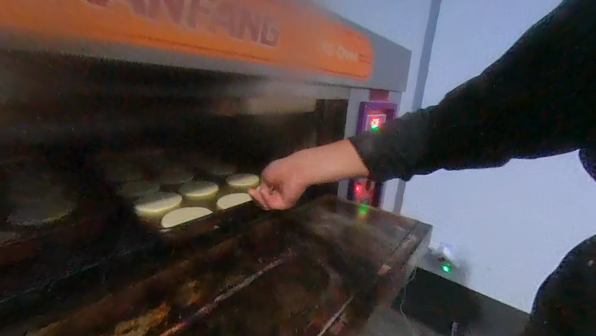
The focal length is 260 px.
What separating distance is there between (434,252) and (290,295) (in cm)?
104.8

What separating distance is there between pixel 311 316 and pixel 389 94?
0.620m

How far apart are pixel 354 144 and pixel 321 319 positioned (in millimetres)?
262

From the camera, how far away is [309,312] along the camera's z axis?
1.076 feet

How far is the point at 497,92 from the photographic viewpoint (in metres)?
0.354

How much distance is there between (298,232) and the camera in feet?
1.667

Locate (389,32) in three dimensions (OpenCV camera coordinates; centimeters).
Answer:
(21.2, -31.3, 59.9)

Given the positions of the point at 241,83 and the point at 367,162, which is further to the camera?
the point at 241,83

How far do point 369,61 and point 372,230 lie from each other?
36.8 cm

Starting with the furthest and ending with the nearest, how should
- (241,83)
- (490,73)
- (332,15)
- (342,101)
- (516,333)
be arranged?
(516,333) > (342,101) > (241,83) > (332,15) > (490,73)

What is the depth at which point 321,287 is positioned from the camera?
0.370 meters

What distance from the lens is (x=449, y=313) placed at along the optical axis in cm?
123.5

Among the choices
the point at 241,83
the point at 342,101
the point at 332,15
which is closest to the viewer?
the point at 332,15

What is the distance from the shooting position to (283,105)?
58.2 centimetres

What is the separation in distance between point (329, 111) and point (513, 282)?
3.103ft

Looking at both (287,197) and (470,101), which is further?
(287,197)

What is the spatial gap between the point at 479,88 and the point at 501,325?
1.310 metres

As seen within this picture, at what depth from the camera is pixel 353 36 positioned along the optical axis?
0.532 m

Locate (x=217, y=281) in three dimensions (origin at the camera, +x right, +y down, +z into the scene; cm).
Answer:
(-11.5, 16.2, 37.1)

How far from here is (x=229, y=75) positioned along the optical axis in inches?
20.46

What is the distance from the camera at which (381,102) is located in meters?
0.740

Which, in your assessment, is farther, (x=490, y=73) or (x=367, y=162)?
(x=367, y=162)

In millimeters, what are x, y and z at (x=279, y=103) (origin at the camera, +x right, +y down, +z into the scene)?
(-41, -142, 574)
